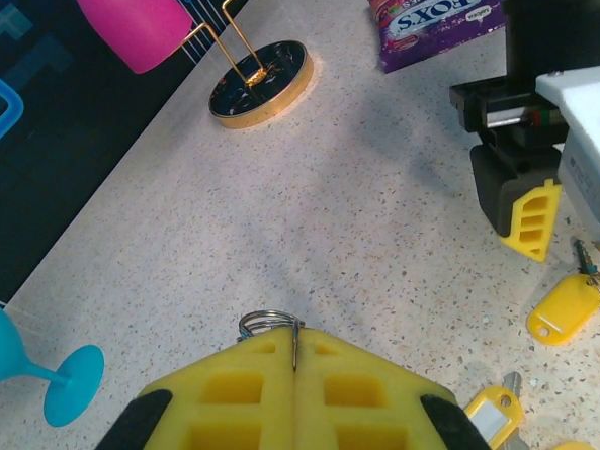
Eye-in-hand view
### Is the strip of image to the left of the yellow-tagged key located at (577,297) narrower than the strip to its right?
no

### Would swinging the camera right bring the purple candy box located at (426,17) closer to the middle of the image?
yes

